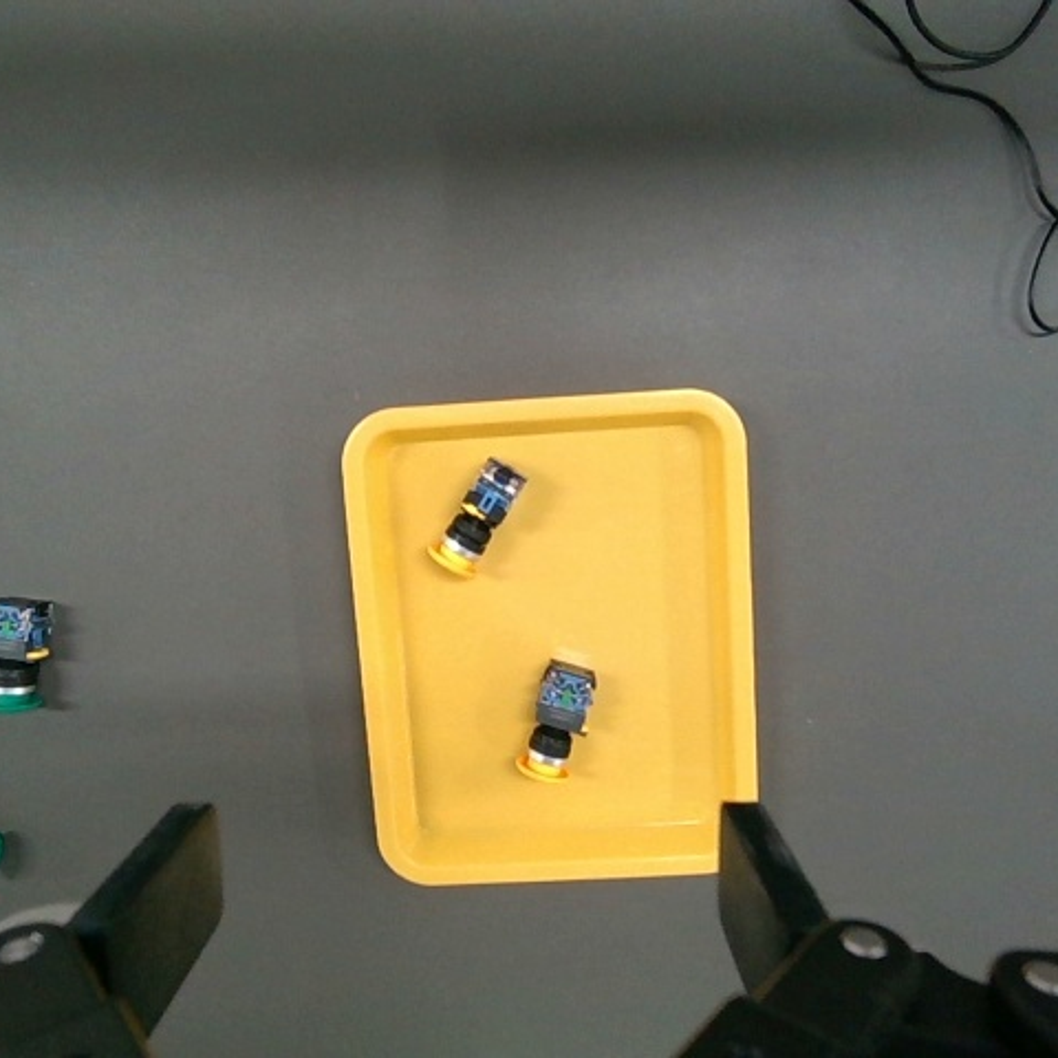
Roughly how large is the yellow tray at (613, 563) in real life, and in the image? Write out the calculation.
Physical span ~ 33.4 cm
Opposite edges: (541, 399), (564, 879)
Span in the image = sqrt((564 - 541)**2 + (879 - 399)**2) = 481 px
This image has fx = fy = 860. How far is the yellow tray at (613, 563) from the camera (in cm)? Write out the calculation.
Depth = focal length * physical span / span in the image = 860 * 33.4 / 481 = 59.7 cm
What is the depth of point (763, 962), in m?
0.120
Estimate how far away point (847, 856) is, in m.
0.618
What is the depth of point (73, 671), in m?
0.627
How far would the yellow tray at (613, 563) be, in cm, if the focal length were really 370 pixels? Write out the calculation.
Depth = focal length * physical span / span in the image = 370 * 33.4 / 481 = 25.7 cm
